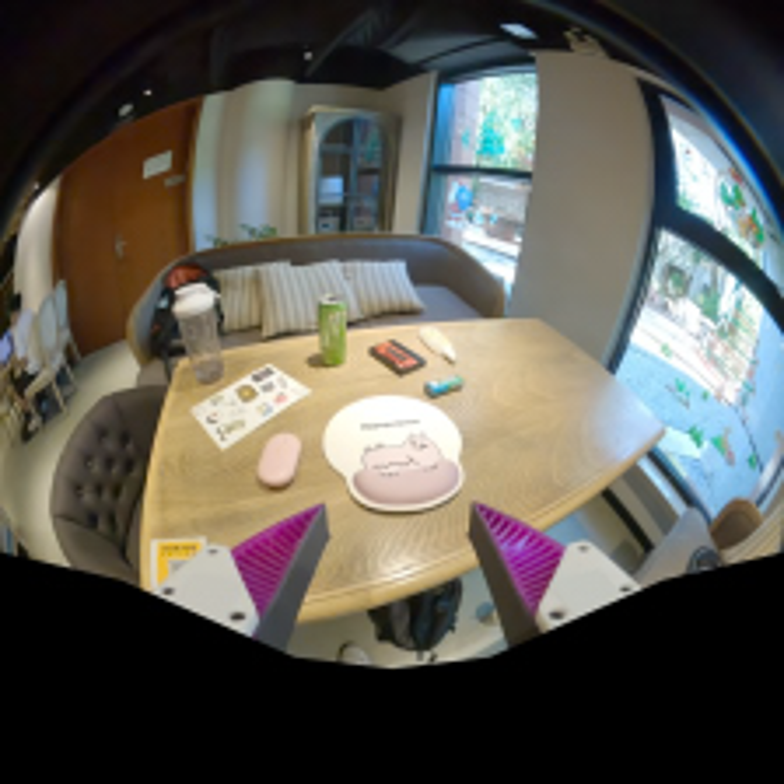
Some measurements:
1. What's the distance to the green bottle from the camera position?
623 mm.
2. Could you check which is nearer to the camera, the open magazine or the pinkish mouse?
The pinkish mouse.
3. How much distance lies between the green bottle at column 334, row 330 and the grey sofa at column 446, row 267, point to point?
1351 mm.
4. Not the length, the width: how wide is the round white mat?
214 mm.
